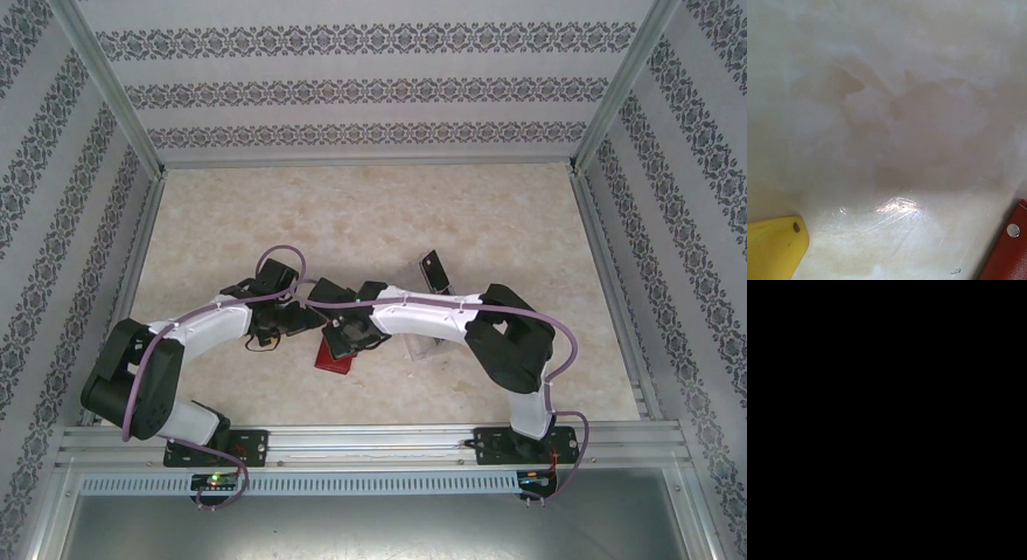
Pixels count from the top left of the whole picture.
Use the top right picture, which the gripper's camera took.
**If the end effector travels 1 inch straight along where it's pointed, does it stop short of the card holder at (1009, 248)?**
No

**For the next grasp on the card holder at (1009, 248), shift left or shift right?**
Pretty sure it's right.

